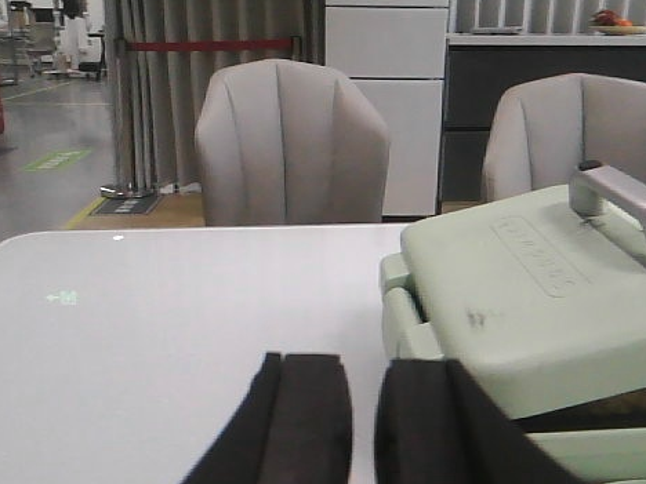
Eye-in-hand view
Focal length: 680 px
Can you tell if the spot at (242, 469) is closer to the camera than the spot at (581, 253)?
yep

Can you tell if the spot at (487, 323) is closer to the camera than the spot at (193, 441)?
yep

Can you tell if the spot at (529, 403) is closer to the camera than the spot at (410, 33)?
yep

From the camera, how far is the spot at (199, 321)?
approx. 63.5 cm

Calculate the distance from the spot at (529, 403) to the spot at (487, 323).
approx. 5.4 cm

